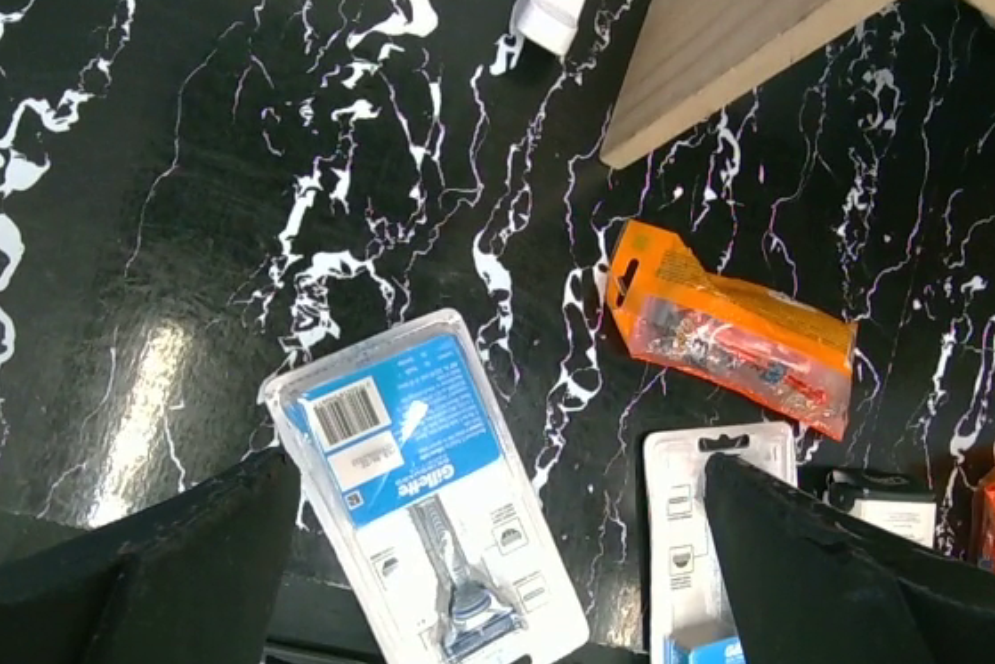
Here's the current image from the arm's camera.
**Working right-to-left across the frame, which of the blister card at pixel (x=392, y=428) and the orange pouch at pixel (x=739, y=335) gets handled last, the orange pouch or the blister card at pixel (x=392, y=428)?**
the blister card

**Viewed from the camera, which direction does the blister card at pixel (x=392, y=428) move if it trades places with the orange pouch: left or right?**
right

